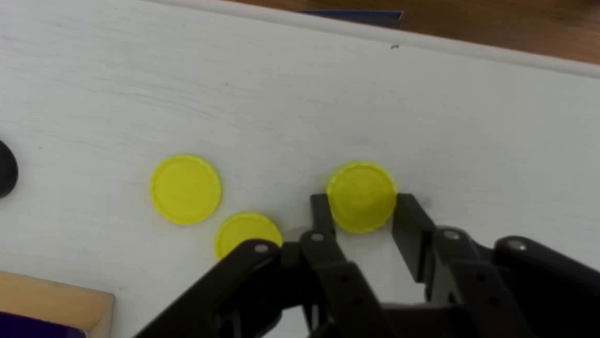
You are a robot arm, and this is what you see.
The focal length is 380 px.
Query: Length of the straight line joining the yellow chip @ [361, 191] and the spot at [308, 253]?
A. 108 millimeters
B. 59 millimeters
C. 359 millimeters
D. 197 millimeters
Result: B. 59 millimeters
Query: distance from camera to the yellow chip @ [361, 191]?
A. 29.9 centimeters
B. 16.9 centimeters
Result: B. 16.9 centimeters
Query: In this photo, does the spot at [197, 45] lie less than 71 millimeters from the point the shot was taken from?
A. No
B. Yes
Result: A. No
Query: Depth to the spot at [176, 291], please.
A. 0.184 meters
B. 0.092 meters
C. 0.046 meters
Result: A. 0.184 meters
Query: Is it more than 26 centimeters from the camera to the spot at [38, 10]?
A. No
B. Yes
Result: A. No
